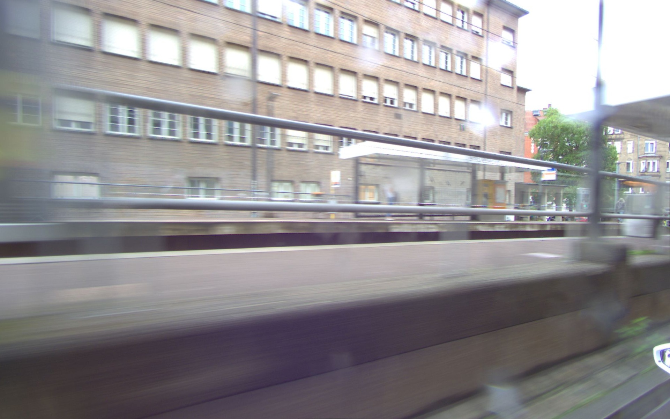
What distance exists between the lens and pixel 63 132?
142cm

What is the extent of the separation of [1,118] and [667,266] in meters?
5.89

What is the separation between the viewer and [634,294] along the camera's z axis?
12.1 ft

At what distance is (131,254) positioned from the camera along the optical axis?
124 inches

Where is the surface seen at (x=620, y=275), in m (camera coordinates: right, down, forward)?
(2.84, 0.61, 3.45)

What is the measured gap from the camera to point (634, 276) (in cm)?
367

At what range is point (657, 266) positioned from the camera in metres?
4.01

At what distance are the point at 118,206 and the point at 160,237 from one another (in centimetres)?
873

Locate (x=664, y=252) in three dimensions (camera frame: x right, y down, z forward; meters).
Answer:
(4.38, 0.53, 4.60)

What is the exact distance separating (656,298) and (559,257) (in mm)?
1586

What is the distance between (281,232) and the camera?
1086 centimetres

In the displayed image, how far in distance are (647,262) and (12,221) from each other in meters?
5.29

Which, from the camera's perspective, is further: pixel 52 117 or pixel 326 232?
pixel 326 232

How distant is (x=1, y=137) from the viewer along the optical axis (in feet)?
4.21

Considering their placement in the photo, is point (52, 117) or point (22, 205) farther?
point (52, 117)

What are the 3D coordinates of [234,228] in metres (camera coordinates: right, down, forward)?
(-2.83, 0.43, 9.45)

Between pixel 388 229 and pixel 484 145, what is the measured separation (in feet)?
65.0

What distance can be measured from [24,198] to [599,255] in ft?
14.1

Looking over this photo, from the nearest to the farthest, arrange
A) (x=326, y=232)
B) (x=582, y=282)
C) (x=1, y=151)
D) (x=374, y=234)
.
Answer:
(x=1, y=151) → (x=582, y=282) → (x=326, y=232) → (x=374, y=234)

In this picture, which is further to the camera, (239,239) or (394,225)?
(394,225)

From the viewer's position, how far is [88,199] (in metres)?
1.35

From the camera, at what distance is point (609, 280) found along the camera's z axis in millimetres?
3289

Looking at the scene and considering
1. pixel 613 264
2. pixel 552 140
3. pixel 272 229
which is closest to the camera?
pixel 613 264
